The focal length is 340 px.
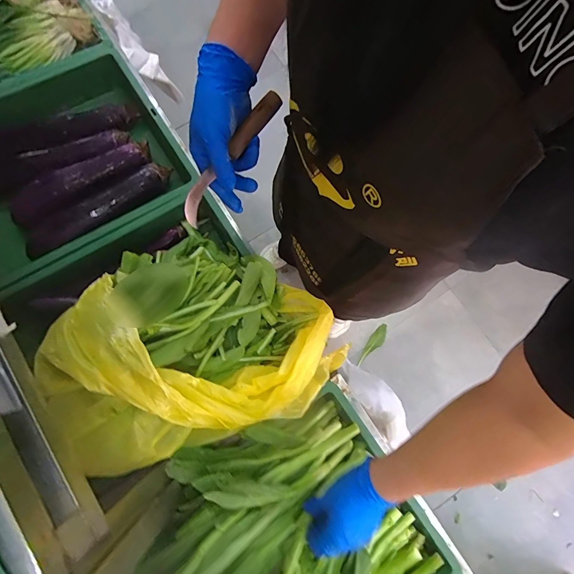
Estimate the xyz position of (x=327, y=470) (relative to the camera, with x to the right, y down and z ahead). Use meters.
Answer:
(0.060, 0.269, 0.494)

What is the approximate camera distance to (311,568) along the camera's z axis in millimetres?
459

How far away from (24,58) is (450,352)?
1355 millimetres

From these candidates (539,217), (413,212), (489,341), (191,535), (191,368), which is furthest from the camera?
(489,341)

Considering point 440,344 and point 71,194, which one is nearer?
point 71,194

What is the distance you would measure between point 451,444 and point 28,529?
1.084 feet

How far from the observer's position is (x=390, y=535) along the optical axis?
51.5 cm

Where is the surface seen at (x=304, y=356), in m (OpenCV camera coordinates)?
(0.026, 0.104, 0.504)

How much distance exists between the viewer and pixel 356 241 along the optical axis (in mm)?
382

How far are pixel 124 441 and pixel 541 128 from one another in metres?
0.517

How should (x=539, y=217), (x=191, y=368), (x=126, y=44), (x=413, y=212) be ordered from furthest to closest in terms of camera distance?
(x=126, y=44) > (x=191, y=368) > (x=413, y=212) > (x=539, y=217)

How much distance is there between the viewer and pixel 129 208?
25.05 inches

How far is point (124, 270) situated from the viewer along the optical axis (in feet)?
1.711

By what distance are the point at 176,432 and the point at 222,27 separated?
490 millimetres

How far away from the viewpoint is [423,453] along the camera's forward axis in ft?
1.118

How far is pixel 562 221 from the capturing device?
192 millimetres

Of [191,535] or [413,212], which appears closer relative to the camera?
[413,212]

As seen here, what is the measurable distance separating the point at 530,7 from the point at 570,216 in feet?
0.353

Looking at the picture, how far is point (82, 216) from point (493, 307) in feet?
3.929

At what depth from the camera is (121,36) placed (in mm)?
760

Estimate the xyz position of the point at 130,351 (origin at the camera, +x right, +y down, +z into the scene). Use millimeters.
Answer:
(-186, 77, 402)

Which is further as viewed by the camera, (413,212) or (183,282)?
(183,282)

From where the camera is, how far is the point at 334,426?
544mm
